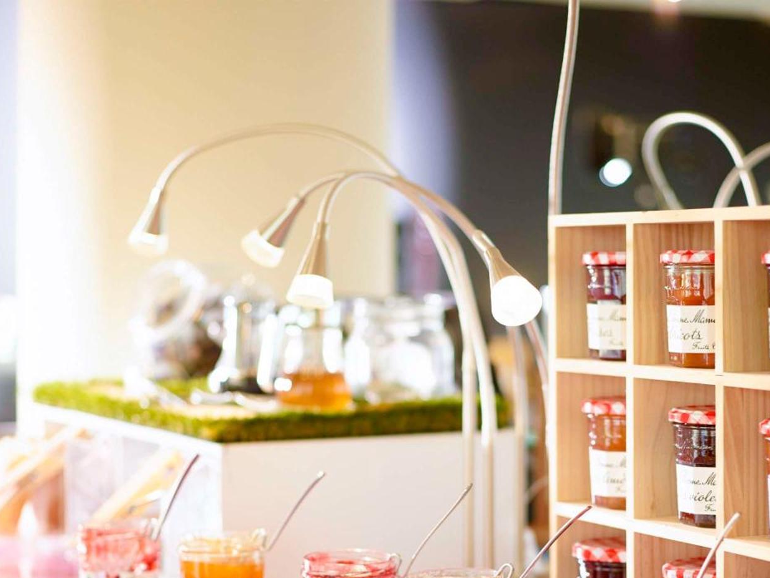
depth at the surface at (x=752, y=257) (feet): 6
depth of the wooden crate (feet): 6
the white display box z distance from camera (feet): 8
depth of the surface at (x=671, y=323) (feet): 7
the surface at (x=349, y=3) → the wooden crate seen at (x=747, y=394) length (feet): 5
